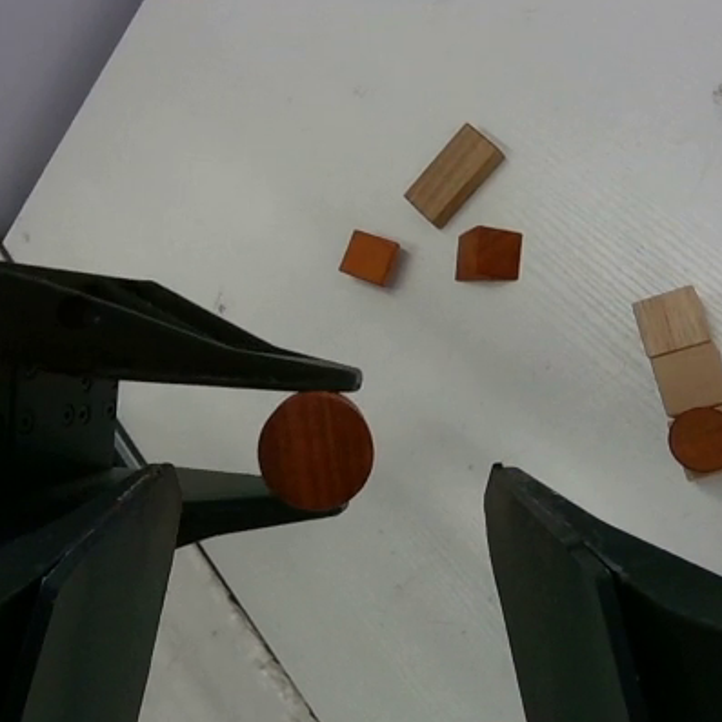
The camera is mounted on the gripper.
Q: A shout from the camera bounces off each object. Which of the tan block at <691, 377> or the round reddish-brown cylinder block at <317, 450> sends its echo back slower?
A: the tan block
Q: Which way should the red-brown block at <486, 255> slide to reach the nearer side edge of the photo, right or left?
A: right
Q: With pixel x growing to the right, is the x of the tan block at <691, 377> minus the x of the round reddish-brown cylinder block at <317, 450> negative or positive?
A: positive
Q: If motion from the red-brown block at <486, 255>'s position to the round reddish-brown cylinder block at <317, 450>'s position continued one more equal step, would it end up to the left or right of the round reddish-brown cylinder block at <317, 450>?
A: left
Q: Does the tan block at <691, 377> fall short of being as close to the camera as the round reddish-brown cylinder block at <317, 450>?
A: yes
